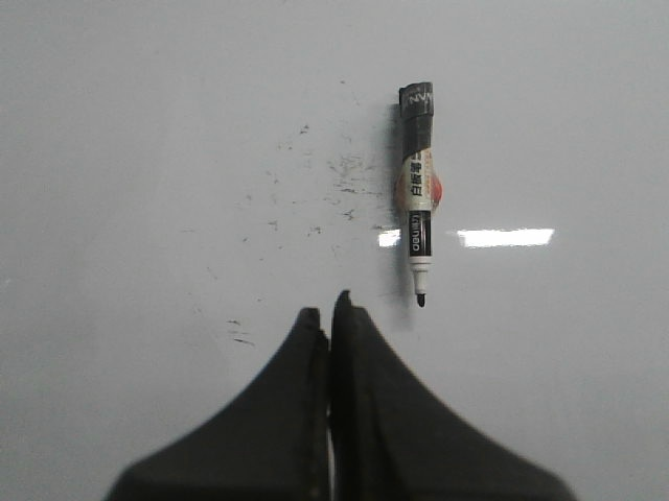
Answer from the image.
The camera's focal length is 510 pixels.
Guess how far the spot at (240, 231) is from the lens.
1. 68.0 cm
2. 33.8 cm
2. 33.8 cm
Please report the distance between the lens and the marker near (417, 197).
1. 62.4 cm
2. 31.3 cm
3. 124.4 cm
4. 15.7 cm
2. 31.3 cm
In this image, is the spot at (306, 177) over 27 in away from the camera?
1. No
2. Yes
1. No
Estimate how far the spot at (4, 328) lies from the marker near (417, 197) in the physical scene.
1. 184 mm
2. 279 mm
2. 279 mm
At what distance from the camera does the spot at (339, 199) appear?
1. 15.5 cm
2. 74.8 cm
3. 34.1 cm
3. 34.1 cm
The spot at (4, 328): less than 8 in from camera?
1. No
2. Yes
1. No
